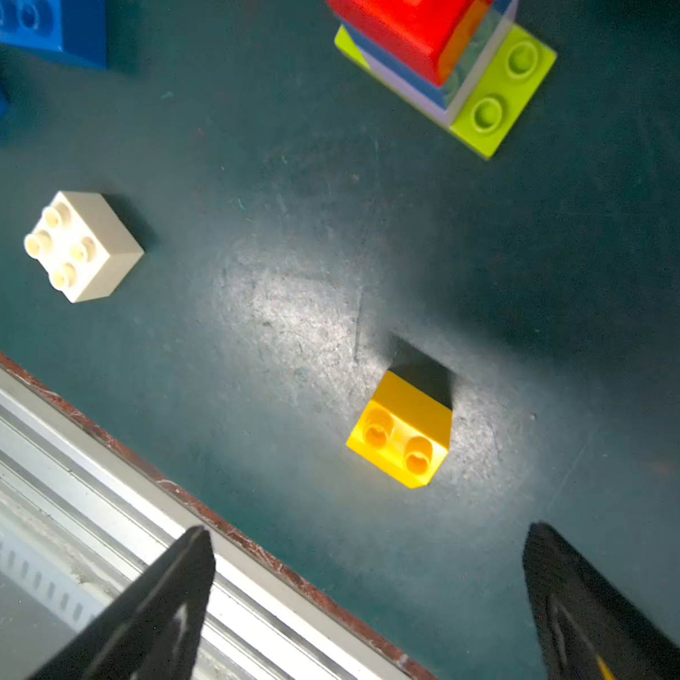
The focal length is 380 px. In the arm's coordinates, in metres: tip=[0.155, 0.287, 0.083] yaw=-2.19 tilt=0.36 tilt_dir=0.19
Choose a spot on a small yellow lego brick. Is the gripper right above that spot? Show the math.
Small yellow lego brick: at (402, 428)
Going straight down, the gripper lands at: (392, 461)
Gap right in the picture ≈ 0.003 m
Gap up in the picture ≈ 0.012 m
Picture right, in the arm's axes = (cos(yaw), sin(yaw)) = (cos(-2.19), sin(-2.19)) = (-0.580, -0.814)
Picture up, in the arm's axes = (-sin(yaw), cos(yaw)) = (0.814, -0.580)
Move = gap right · picture right + gap up · picture up = 0.003 · (-0.580, -0.814) + 0.012 · (0.814, -0.580) = (0.008, -0.009) m
Goal = tip + move = (0.155, 0.287) + (0.008, -0.009) = (0.163, 0.278) m
Length of the move = √(0.008² + (-0.009)²) = 0.012 m
Lined up (within 0.02 m)? 0.012 < 0.02, so yes
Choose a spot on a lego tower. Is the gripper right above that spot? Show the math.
Lego tower: at (451, 52)
Going straight down, the gripper lands at: (392, 461)
Gap right in the picture ≈ 0.014 m
Gap up in the picture ≈ 0.109 m
Picture right, in the arm's axes = (cos(yaw), sin(yaw)) = (cos(-2.19), sin(-2.19)) = (-0.580, -0.814)
Picture up, in the arm's axes = (-sin(yaw), cos(yaw)) = (0.814, -0.580)
Move = gap right · picture right + gap up · picture up = 0.014 · (-0.580, -0.814) + 0.109 · (0.814, -0.580) = (0.081, -0.075) m
Goal = tip + move = (0.155, 0.287) + (0.081, -0.075) = (0.236, 0.212) m
Length of the move = √(0.081² + (-0.075)²) = 0.110 m
Lined up (within 0.02 m)? 0.110 ≥ 0.02, so no
